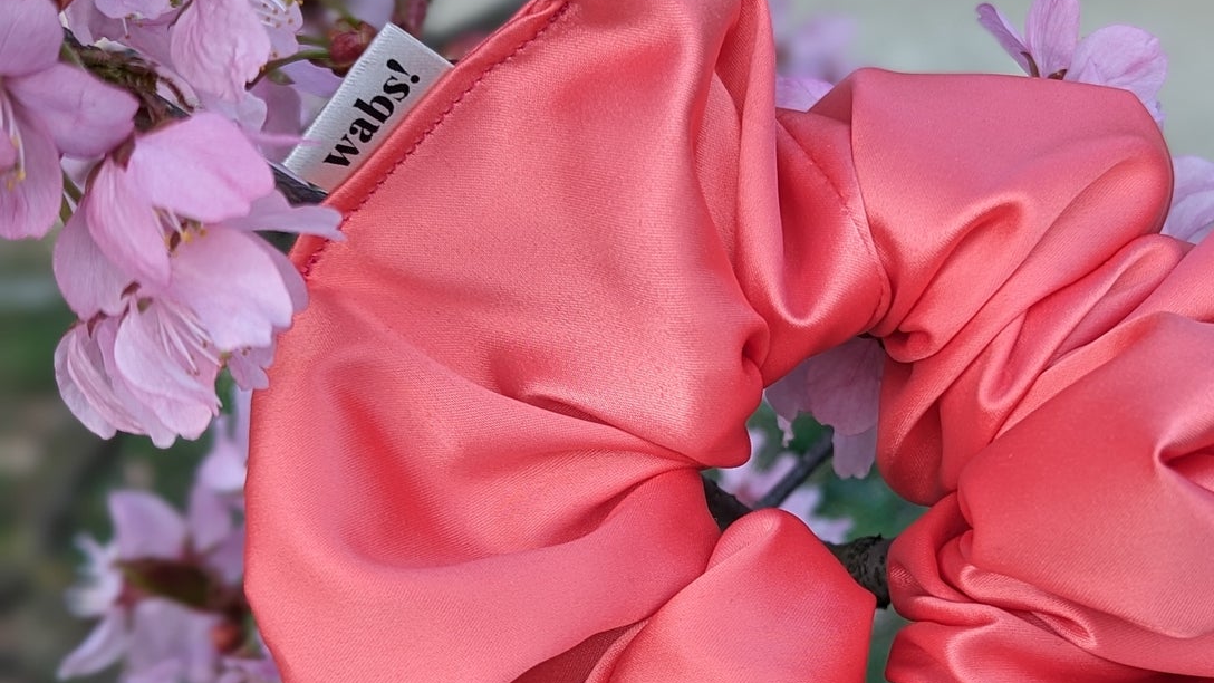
1. What is the longest dimension of the white fabric label seen at (x=367, y=106) (cm)? Leave out the unit.
2
2. Please tell me the depth of the white fabric label seen at (x=367, y=106) as seen from the camera. Answer in cm. Leave out the unit.
34
